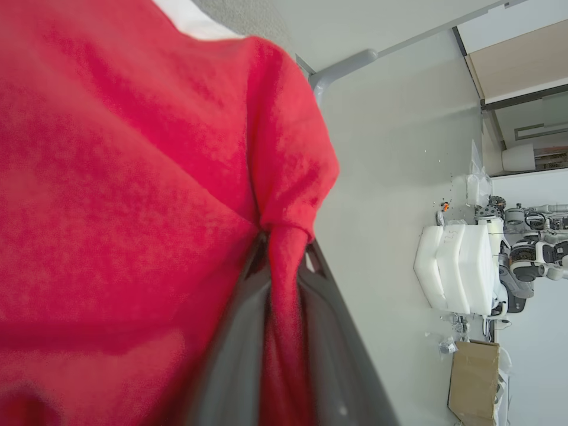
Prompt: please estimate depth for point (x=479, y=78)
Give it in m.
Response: 3.332 m

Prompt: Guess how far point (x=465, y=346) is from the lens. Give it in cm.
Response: 197.7 cm

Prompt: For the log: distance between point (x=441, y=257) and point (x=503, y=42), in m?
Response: 2.740 m

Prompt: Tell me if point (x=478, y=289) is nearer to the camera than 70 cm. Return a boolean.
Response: False

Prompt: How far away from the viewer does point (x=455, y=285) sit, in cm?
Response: 148.9 cm

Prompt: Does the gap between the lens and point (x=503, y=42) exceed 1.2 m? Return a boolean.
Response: True

